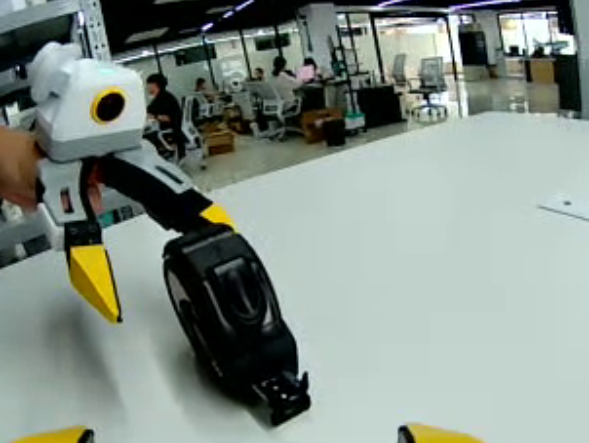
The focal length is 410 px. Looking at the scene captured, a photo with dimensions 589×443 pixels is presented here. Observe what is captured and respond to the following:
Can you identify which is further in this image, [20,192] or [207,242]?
[20,192]

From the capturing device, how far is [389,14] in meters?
5.122

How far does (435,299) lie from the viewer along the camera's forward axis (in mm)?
271

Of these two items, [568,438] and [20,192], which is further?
[20,192]

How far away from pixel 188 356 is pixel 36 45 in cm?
133.7

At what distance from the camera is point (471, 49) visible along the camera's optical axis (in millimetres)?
5112

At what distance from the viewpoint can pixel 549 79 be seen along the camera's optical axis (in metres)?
4.519

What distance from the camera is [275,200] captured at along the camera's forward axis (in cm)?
55.1

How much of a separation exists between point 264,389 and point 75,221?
0.161 m

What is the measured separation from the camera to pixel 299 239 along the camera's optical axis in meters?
0.415

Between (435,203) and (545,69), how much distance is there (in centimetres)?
557.0

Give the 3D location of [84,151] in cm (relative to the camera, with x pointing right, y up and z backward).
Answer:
(-15.0, 5.2, -26.7)

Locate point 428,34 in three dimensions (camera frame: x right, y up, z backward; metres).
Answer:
(1.938, 2.635, -5.202)

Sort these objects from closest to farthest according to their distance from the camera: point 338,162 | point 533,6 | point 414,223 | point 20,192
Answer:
point 20,192, point 414,223, point 338,162, point 533,6

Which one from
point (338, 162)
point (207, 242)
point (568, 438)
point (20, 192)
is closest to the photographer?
point (568, 438)

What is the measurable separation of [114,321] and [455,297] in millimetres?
222

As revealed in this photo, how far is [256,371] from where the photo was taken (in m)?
0.198

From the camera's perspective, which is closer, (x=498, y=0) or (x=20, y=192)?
(x=20, y=192)

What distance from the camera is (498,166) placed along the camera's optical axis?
0.538 meters

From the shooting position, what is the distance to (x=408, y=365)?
0.216 metres

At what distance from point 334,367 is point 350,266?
12.6 centimetres

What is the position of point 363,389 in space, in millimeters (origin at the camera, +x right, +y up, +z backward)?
(38, -89, -205)

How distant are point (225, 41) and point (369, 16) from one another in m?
2.044
